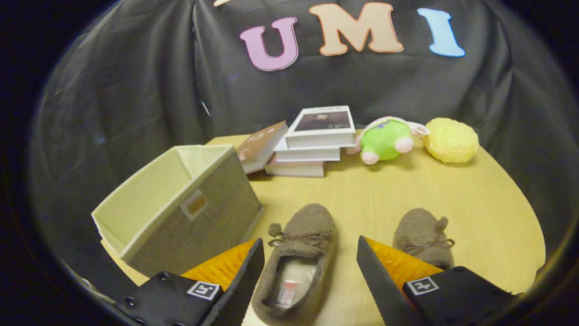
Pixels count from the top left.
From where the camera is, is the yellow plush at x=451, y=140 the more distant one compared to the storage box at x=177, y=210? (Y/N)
Y.
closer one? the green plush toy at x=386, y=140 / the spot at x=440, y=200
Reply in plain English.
I'd say the spot at x=440, y=200.
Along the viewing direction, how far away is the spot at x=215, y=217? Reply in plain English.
Roughly 10.3 in.
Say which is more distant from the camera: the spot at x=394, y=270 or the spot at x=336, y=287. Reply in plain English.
The spot at x=336, y=287 is further.
